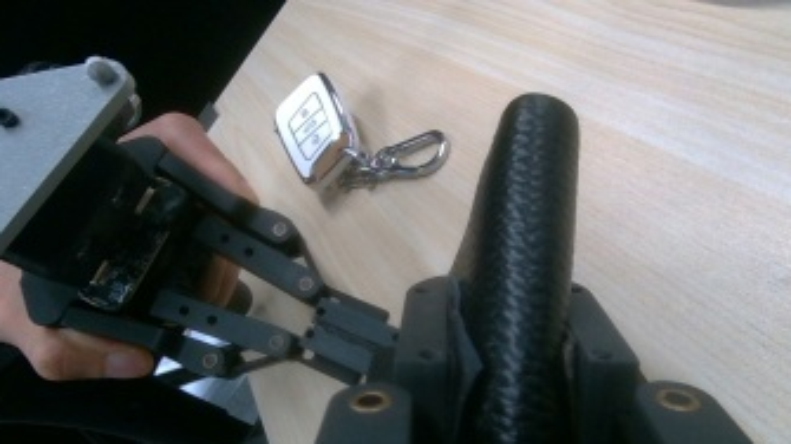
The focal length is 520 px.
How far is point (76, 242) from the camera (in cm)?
15.6
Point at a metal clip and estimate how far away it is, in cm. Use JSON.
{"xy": [371, 171], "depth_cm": 25.5}
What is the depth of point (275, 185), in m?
0.33
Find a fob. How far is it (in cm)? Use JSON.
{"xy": [315, 128], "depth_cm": 26.1}
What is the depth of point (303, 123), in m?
0.27
